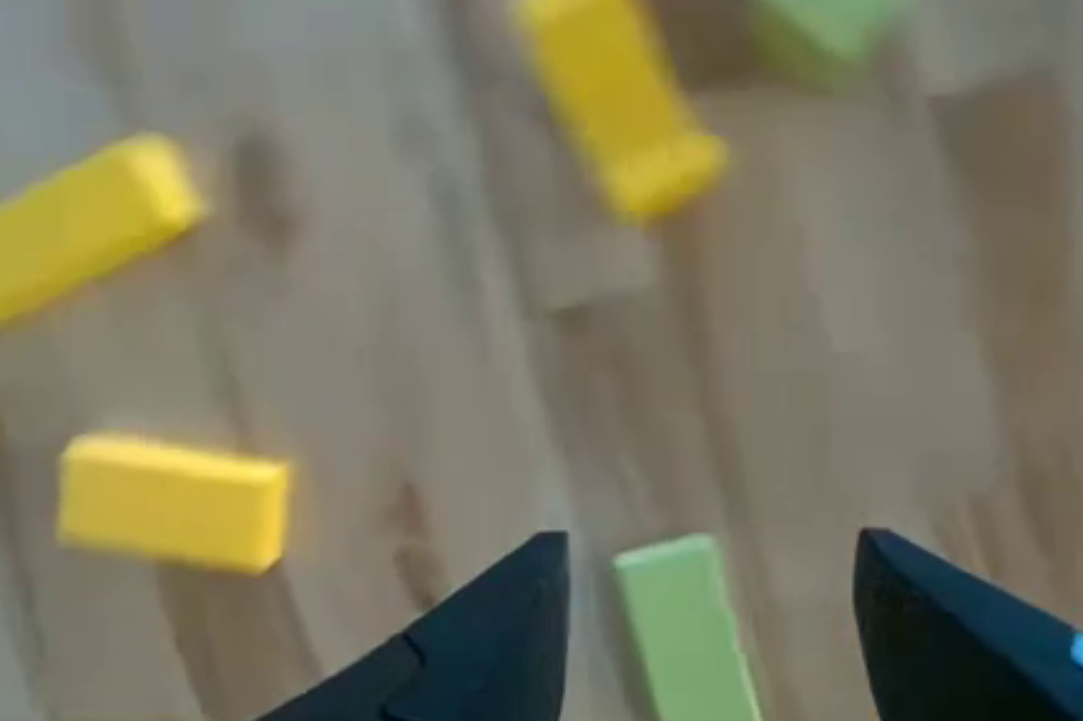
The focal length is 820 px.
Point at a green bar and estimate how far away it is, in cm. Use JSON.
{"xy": [687, 641], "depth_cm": 24.2}
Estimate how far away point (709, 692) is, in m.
0.24
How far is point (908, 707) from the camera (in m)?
0.09
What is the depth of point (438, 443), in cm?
25.0
